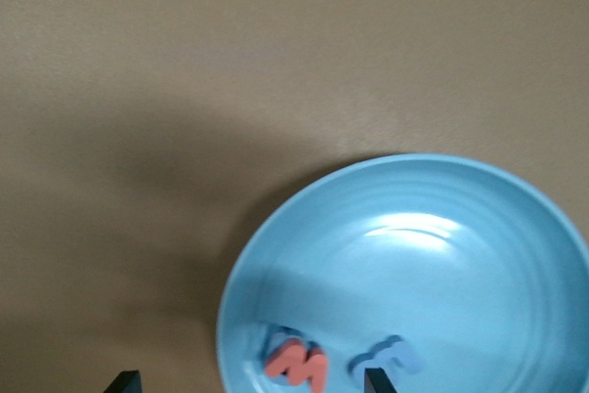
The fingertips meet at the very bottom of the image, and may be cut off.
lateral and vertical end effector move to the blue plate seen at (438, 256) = Right 98 mm; up 44 mm
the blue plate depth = 205 mm
